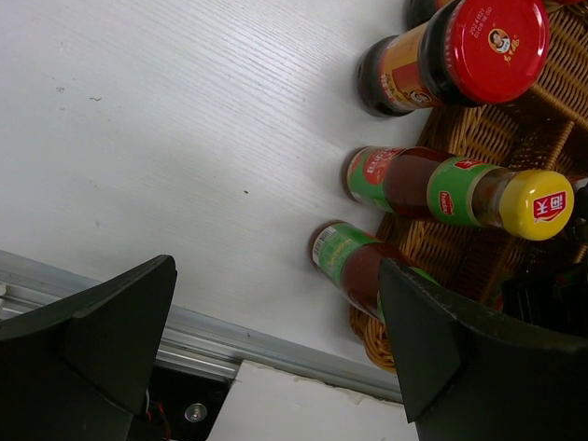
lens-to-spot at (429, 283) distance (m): 0.110
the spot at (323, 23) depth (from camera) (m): 0.309
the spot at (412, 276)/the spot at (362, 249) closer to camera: spot at (412, 276)
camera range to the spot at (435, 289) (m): 0.105
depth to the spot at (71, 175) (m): 0.283
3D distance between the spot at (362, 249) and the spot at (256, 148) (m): 0.127
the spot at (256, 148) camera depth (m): 0.316
